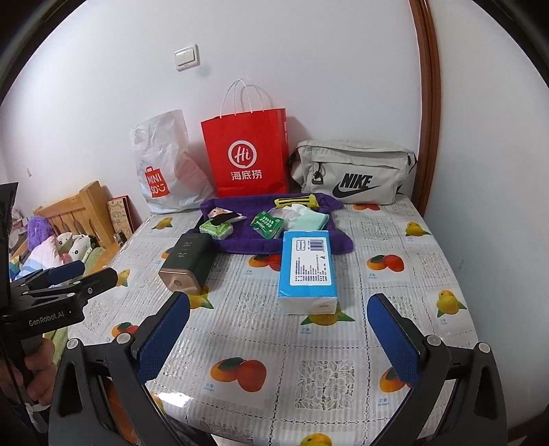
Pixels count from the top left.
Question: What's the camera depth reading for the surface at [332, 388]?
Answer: 8.8 inches.

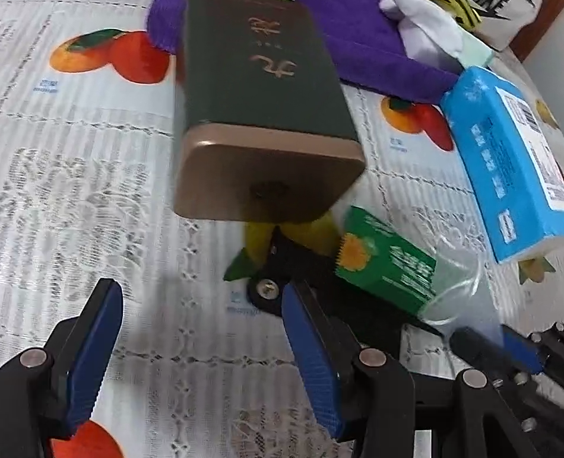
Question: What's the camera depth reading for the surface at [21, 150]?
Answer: 6.0 inches.

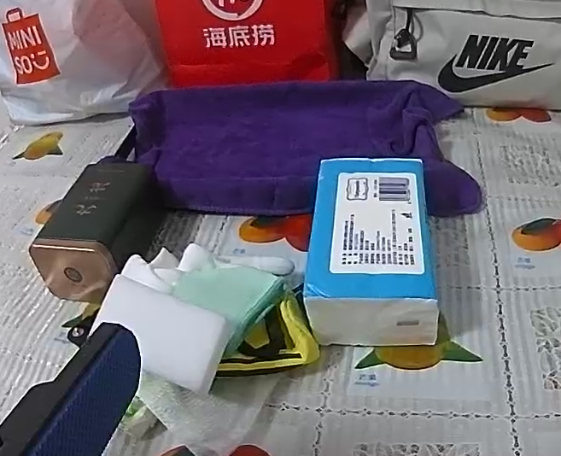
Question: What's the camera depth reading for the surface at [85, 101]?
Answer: 26.3 inches.

